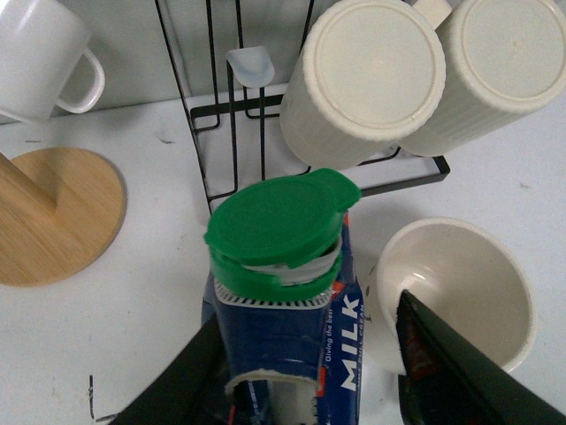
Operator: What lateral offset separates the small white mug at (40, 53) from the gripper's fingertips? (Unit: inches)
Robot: 5.5 in to the left.
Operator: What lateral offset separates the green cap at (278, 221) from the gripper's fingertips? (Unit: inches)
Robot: 0.4 in to the left.
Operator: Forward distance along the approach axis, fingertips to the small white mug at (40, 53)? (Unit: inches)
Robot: 5.2 in.
